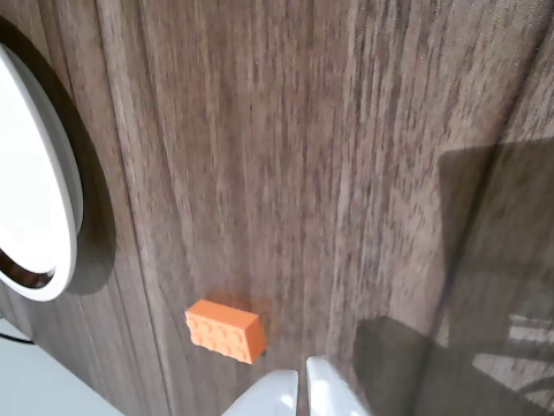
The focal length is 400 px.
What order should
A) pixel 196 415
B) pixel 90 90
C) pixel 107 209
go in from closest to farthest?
1. pixel 90 90
2. pixel 107 209
3. pixel 196 415

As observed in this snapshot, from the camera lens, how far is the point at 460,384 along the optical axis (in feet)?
0.408

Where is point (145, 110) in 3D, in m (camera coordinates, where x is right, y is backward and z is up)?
(-0.053, -0.161, 0.039)

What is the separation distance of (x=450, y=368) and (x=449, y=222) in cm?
4.9

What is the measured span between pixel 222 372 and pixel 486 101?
0.570 feet

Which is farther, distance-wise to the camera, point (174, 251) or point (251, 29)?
point (174, 251)

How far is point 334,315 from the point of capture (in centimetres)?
14.3

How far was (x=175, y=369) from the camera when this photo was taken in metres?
0.235

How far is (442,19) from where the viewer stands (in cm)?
9.2

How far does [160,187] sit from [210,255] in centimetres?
3.7

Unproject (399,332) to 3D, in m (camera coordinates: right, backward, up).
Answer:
(0.040, -0.130, -0.040)

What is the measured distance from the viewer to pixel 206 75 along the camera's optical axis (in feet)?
0.447

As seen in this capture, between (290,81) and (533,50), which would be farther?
(290,81)

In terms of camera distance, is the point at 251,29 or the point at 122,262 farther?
the point at 122,262

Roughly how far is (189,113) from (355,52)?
67 millimetres

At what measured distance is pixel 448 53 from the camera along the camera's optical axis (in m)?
0.094

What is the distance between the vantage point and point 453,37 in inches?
3.62

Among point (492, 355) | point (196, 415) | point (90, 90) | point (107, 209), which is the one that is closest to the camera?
point (492, 355)

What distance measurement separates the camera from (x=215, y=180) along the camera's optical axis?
0.153m

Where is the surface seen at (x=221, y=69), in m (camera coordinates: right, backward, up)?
(-0.018, -0.131, 0.045)

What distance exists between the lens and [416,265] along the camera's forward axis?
117 mm

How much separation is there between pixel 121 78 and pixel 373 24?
0.350ft

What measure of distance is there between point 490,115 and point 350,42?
0.038 meters
